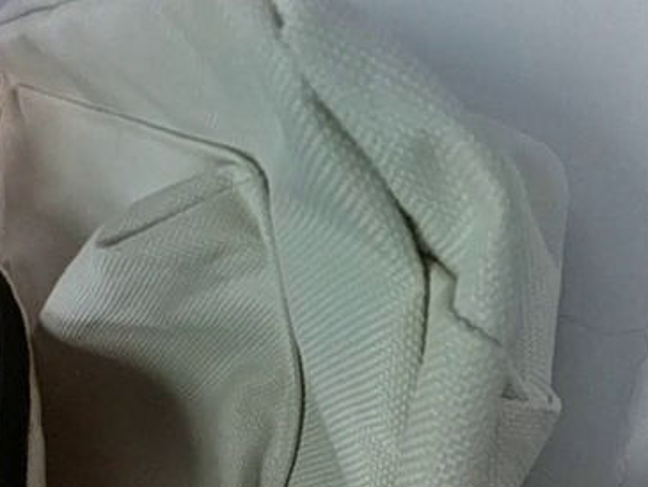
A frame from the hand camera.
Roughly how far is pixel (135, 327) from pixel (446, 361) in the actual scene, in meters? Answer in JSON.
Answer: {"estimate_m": 0.101}
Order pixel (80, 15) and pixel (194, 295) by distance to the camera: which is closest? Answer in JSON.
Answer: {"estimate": "pixel (194, 295)"}
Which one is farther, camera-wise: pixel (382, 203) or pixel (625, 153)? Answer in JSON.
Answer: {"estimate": "pixel (625, 153)"}
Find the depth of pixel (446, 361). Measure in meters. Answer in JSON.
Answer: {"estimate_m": 0.087}
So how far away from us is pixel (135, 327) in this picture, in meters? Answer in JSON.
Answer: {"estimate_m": 0.161}
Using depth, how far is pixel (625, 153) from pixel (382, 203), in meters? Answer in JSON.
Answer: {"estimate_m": 0.070}
